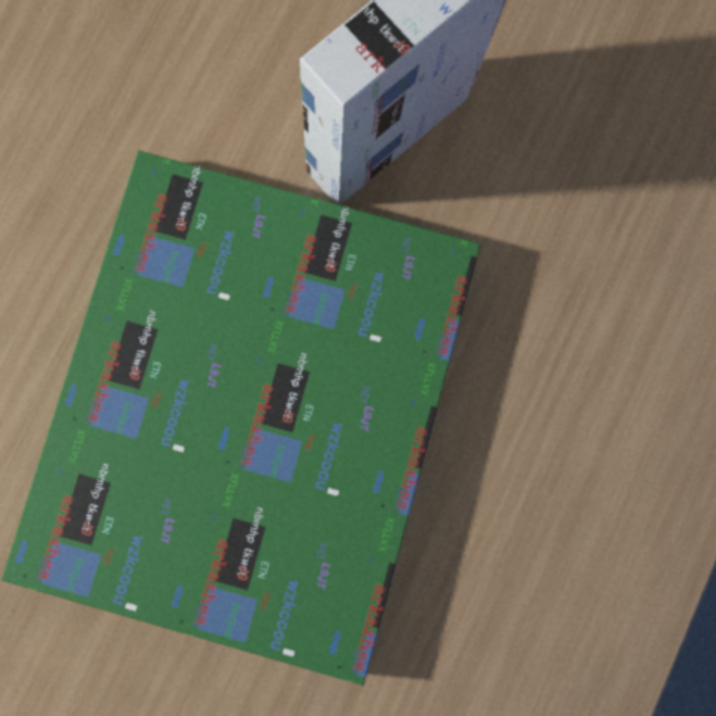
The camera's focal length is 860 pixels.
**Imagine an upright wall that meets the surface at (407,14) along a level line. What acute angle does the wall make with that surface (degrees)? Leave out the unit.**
90

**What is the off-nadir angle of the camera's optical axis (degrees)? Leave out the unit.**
7

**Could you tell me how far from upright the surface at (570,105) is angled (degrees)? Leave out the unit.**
90

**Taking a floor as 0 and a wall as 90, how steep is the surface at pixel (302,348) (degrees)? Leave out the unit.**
0

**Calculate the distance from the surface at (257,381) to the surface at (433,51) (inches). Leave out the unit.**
7

